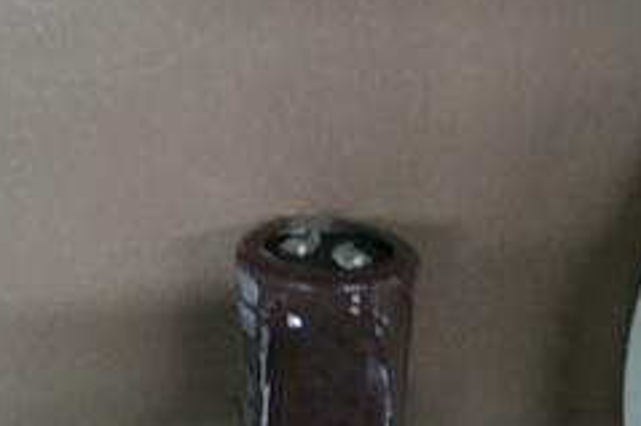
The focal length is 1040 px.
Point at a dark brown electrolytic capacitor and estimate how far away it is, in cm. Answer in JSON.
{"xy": [317, 424], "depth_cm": 16.5}
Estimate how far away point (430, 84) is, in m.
0.178
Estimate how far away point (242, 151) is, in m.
0.181
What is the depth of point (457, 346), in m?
0.189
